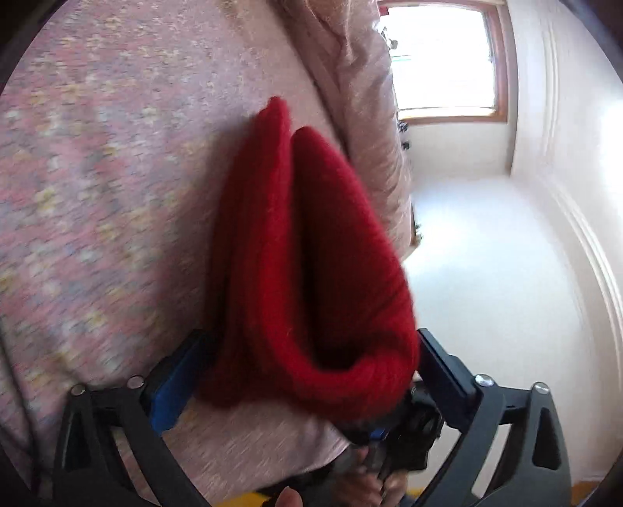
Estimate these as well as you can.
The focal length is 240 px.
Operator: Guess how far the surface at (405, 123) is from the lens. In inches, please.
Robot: 90.2 inches
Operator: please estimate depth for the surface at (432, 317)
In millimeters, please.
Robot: 1833 millimeters
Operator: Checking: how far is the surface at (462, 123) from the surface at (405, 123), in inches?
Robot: 31.4 inches
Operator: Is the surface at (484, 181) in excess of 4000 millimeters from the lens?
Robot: no
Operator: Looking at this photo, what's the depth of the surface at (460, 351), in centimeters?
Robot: 156.1 centimeters
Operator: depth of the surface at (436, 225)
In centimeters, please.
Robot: 233.3 centimeters
